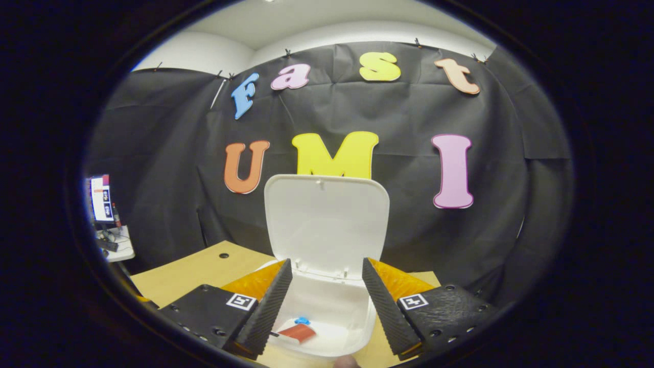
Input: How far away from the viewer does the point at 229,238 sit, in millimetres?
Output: 828 millimetres
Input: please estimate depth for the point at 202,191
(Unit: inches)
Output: 33.2 inches
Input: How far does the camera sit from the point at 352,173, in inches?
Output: 22.9 inches
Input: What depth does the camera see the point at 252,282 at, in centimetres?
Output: 9.2 centimetres
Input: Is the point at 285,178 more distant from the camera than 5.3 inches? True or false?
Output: true
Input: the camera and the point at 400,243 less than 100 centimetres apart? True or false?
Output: true
